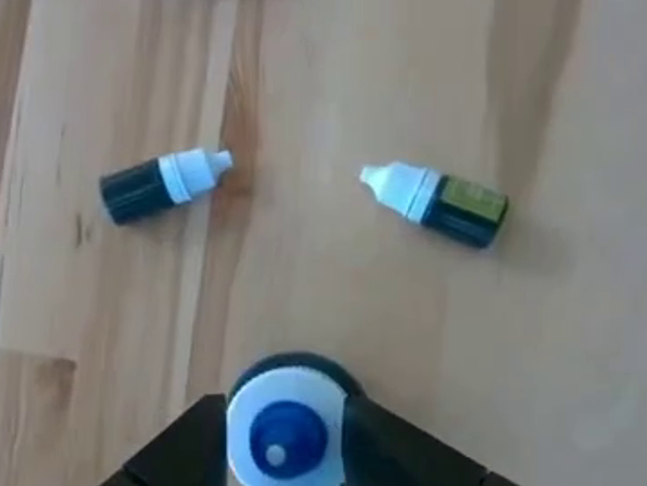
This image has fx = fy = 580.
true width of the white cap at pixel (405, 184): 1.6 cm
